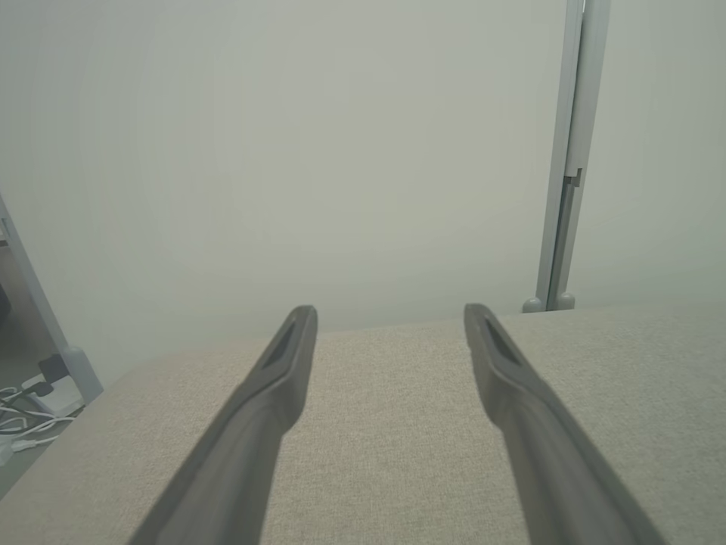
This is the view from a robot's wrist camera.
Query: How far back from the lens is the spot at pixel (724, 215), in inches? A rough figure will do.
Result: 27 in.
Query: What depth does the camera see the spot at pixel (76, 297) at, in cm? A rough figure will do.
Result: About 74 cm.
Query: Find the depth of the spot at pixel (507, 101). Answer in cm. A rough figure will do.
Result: Estimated at 62 cm.
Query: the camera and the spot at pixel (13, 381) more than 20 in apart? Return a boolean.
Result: True
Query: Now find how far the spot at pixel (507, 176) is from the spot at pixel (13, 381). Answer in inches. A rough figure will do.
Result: Straight line: 59 in.
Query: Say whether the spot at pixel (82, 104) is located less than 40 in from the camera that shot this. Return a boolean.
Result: True
